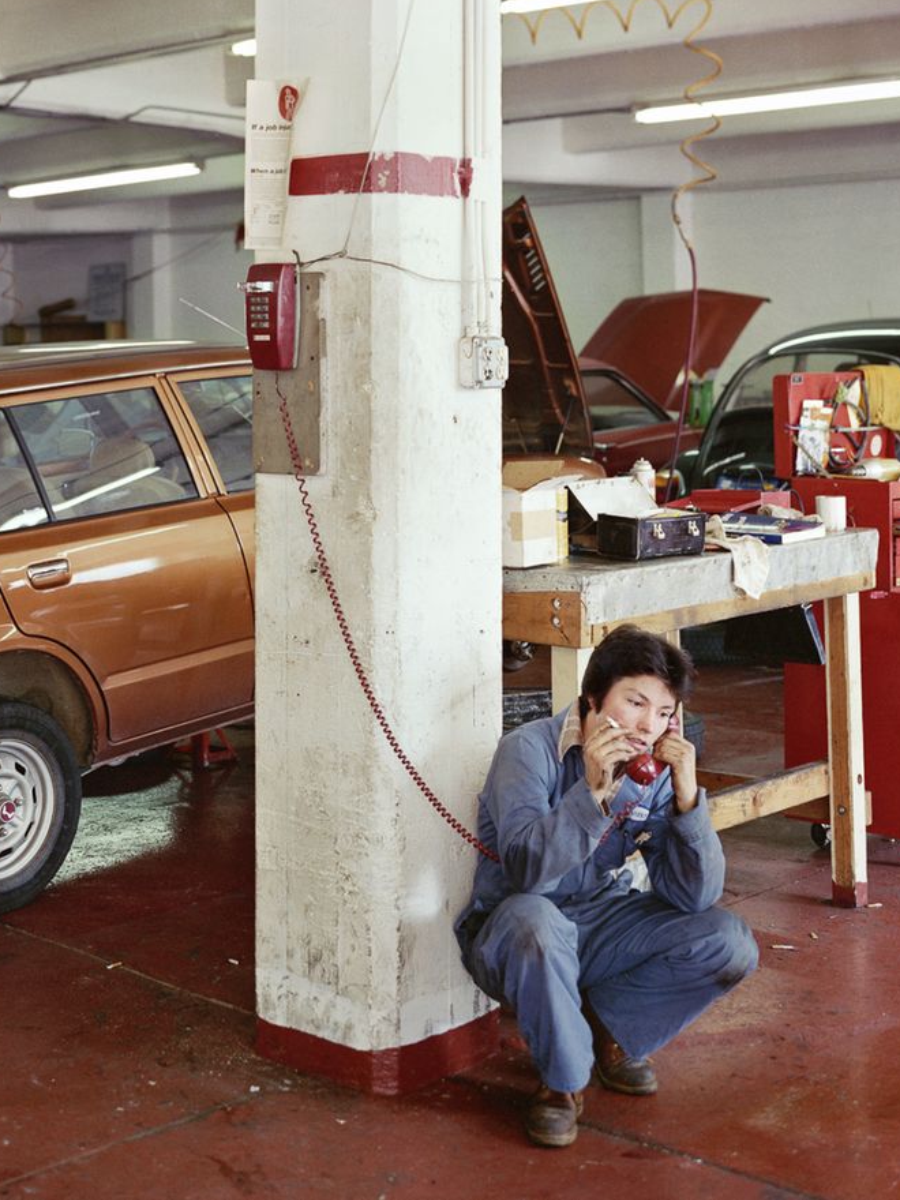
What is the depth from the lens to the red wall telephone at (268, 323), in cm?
388.5
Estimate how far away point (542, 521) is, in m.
4.312
